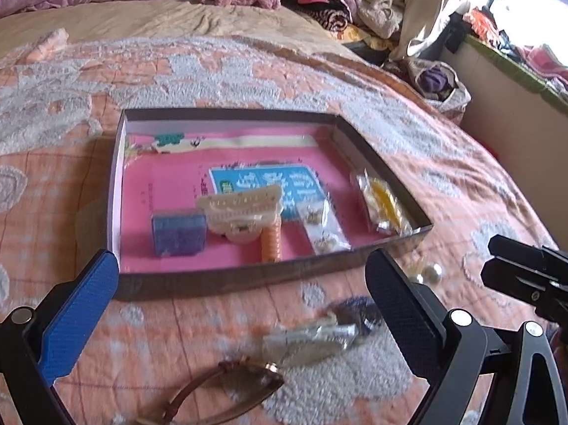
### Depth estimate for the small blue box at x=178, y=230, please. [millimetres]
Around 229 mm.

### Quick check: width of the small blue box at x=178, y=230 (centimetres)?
4.3 cm, roughly.

